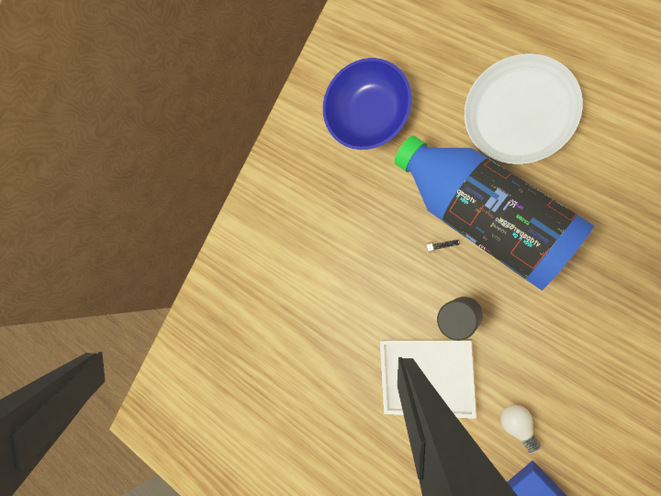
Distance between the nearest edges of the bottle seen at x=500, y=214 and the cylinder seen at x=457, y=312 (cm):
4.1
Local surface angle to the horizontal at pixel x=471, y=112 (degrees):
53
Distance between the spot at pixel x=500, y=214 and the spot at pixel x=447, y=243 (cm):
7.7
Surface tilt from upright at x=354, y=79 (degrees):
40
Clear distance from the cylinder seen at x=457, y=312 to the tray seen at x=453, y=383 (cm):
0.6
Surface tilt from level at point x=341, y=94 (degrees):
50
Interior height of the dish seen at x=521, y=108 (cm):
1.2
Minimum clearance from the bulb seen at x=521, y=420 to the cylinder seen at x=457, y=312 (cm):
6.8
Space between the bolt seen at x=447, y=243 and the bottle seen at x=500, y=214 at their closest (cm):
1.3
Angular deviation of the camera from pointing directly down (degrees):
21
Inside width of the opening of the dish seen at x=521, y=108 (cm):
9.3
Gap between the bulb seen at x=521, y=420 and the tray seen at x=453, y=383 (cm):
2.0
